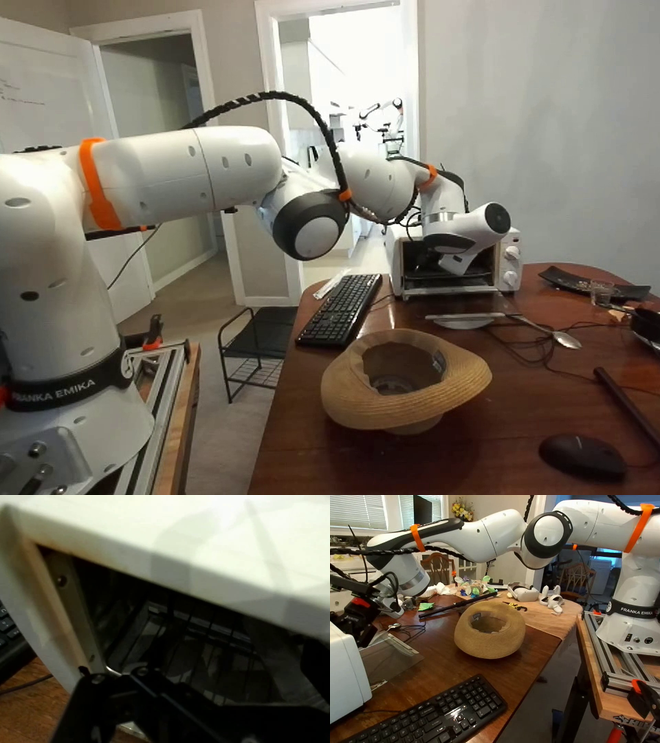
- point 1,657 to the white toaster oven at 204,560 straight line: 25.3 cm
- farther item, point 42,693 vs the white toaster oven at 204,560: Point 42,693
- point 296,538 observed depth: 8.8 cm
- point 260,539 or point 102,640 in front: Point 260,539
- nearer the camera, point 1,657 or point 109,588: Point 109,588
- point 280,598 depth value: 7.6 cm
